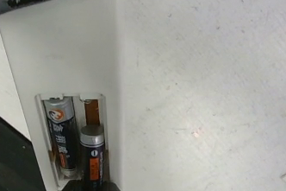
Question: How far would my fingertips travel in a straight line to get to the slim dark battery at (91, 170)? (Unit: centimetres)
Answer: 1.4 cm

